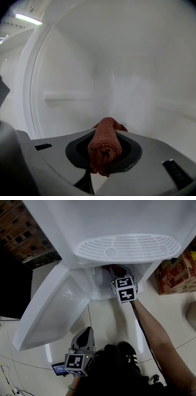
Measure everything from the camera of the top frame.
How far does the camera sit from the cabinet walls at pixel (x=154, y=69)?
about 10.0 centimetres

How far is the cabinet walls at pixel (x=154, y=69) located from the spot at (x=75, y=60)?
about 21.2 centimetres

depth of the spot at (x=73, y=110)
about 15.6 centimetres

